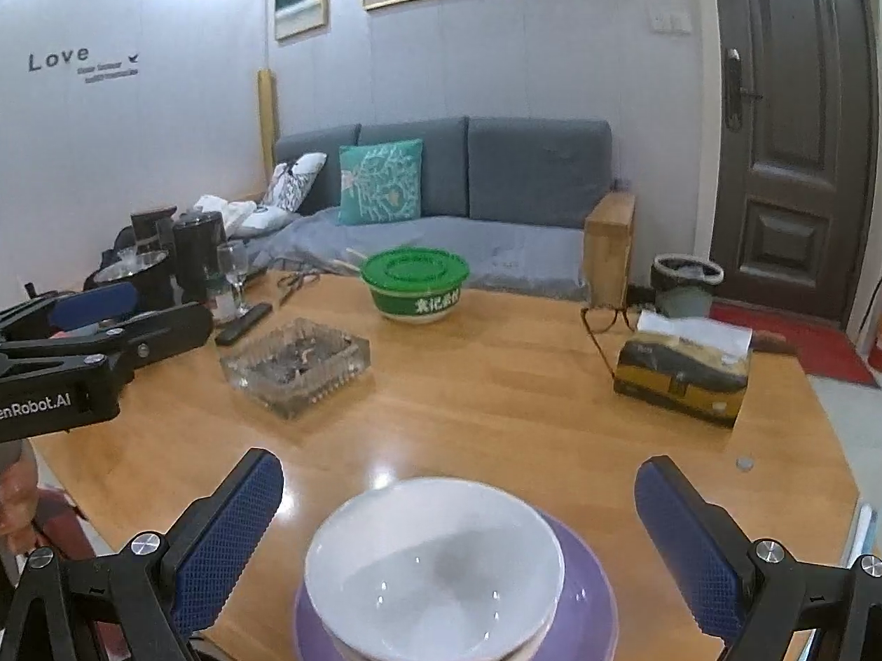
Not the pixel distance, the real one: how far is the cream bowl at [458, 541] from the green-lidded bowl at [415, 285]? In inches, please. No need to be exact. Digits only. 18
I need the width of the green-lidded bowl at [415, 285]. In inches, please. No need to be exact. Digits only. 5
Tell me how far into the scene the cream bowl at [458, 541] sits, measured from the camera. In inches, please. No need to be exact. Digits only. 8
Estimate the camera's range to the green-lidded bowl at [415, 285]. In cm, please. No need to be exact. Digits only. 63
